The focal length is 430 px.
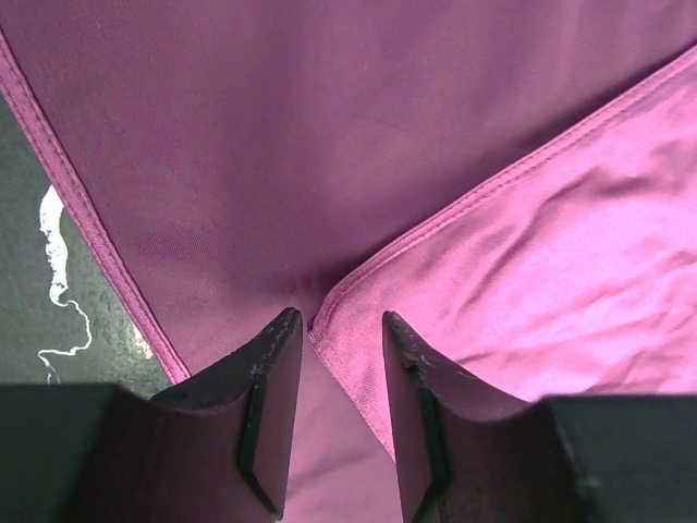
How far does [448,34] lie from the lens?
14.1 centimetres

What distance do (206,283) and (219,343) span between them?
2.6 centimetres

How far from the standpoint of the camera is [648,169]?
181 millimetres

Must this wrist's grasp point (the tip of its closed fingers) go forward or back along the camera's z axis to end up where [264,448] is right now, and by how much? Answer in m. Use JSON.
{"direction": "back", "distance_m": 0.068}

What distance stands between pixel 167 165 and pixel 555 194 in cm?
14.9

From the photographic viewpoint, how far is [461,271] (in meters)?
0.178

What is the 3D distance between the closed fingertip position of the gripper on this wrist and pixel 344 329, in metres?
0.026

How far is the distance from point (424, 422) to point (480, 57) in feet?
0.409

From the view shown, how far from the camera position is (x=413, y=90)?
0.476 feet

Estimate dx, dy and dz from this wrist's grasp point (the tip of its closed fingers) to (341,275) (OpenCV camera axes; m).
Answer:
(-0.001, -0.016, 0.016)

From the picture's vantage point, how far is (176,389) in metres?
0.077

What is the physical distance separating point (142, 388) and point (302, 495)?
0.096m

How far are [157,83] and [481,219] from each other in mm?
124

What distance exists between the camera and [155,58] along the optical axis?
12.4 centimetres

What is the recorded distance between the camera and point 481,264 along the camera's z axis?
17.9 centimetres

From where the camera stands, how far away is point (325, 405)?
0.614 ft

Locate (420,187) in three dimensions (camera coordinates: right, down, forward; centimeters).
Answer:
(2.7, -2.9, 16.0)

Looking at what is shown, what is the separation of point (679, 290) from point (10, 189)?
0.286 m

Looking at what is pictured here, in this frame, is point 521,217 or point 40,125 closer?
point 40,125

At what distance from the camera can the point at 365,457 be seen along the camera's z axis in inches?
8.09

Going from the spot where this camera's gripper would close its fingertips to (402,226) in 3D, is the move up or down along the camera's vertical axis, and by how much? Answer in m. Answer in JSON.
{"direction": "up", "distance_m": 0.034}

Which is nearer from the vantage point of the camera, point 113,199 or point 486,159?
point 113,199

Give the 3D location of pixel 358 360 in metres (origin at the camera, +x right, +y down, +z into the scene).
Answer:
(0.004, 0.040, 0.181)

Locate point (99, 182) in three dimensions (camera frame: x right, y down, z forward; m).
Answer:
(-0.079, -0.026, 0.132)

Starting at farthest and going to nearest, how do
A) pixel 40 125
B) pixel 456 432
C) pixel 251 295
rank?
pixel 251 295 → pixel 40 125 → pixel 456 432

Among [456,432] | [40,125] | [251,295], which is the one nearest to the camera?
[456,432]

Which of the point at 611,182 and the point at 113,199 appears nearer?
the point at 113,199
